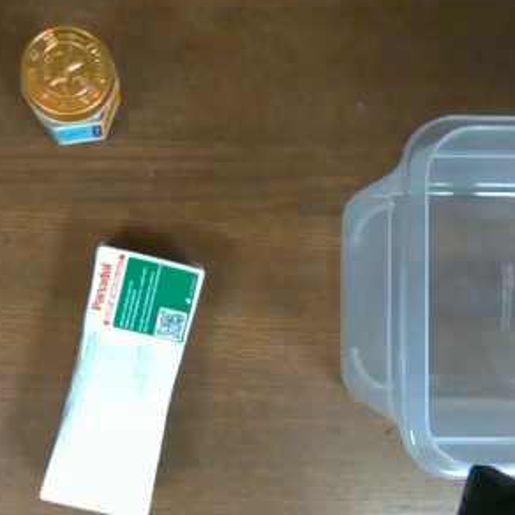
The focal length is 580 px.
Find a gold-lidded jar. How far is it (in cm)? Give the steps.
Position in the image: (69, 76)
Edge pixels: (22, 85), (119, 85)
Apparent size = 119 − 22 = 97 px
Physical size ≈ 4.1 cm
Depth = focal length × physical size ÷ apparent size = 580 × 4.1 ÷ 97 = 24.5 cm
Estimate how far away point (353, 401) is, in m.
0.305
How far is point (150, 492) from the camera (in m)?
0.278
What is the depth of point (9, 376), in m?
0.289
